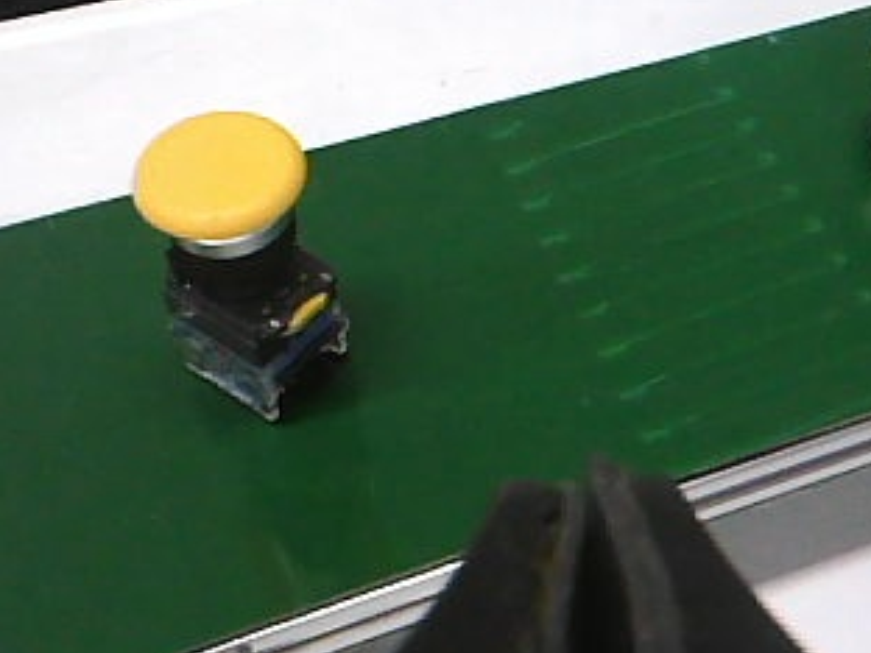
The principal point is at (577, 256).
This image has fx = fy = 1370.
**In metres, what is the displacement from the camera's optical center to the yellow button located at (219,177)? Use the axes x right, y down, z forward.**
-0.079, -0.017, 0.302

